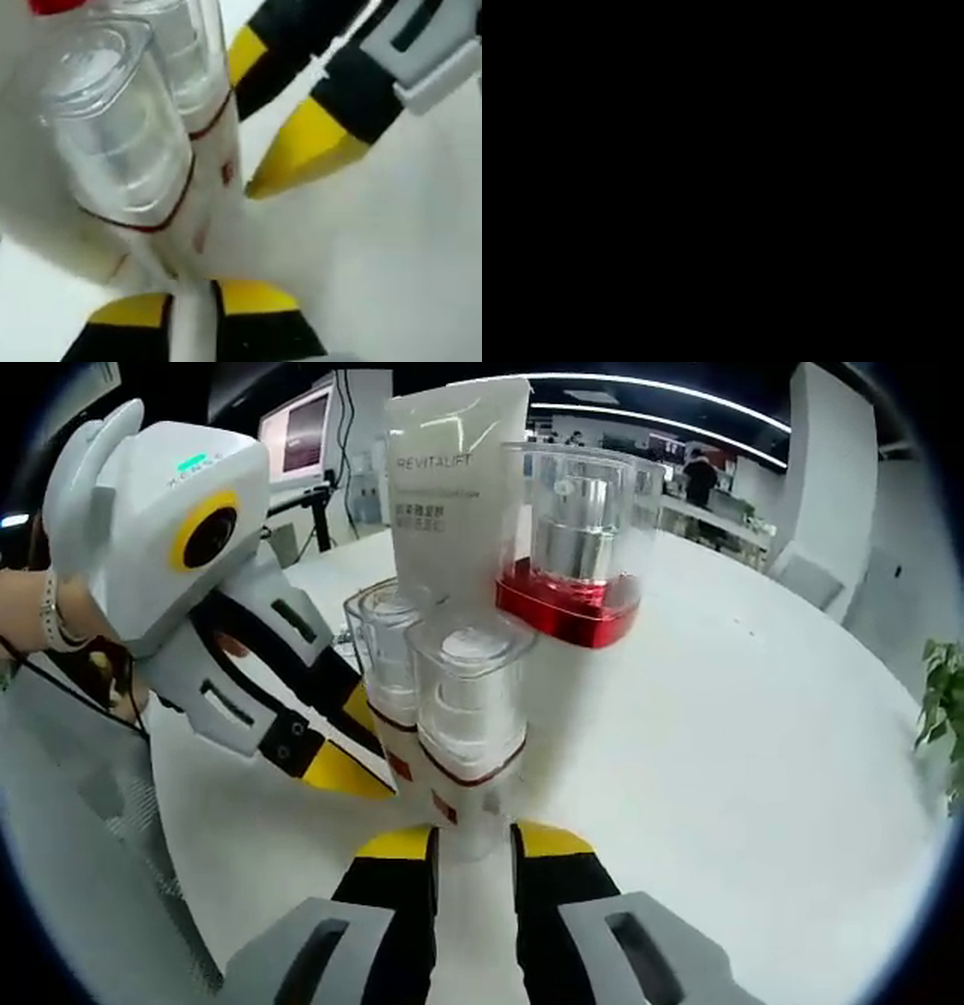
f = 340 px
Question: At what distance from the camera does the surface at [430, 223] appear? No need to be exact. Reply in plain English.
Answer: The camera is 16 cm from the surface at [430, 223].

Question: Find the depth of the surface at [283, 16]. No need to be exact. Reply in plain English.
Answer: Maybe 12 cm.

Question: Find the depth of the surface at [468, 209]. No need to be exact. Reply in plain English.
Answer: The camera is 16 cm from the surface at [468, 209].

